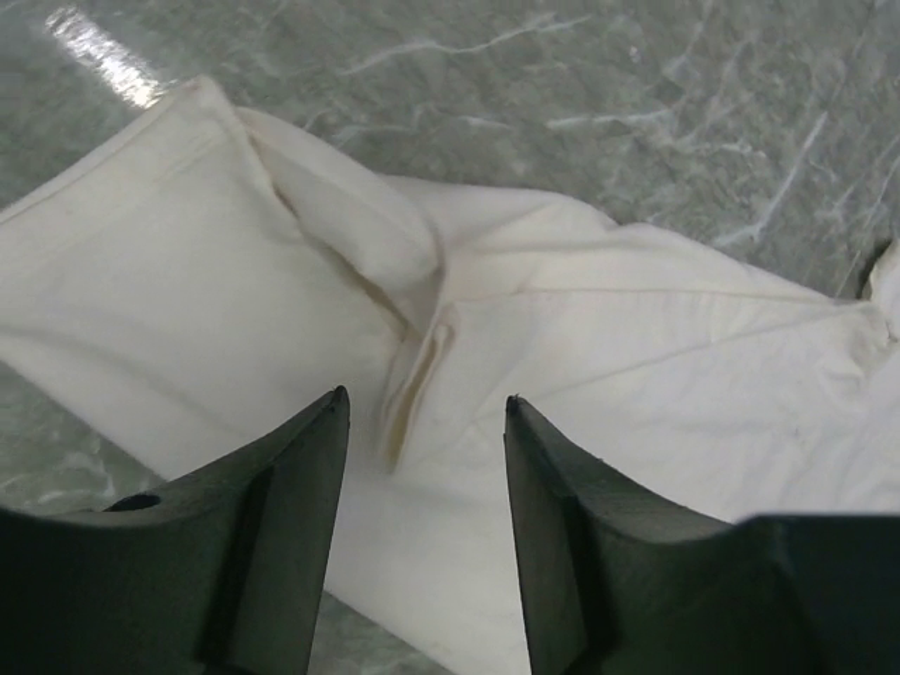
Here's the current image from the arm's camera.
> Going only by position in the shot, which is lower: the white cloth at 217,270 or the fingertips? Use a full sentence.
In the shot, the fingertips appear lower than the white cloth at 217,270.
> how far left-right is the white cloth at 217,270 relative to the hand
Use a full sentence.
The side offset from the fingertips to the white cloth at 217,270 works out to 0.085 m to the left.
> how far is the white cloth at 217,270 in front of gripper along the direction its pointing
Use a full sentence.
For the fingertips to be even with the white cloth at 217,270, the arm must advance 0.075 m.
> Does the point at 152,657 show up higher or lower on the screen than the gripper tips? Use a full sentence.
In the image, the point at 152,657 appears lower than the gripper tips.
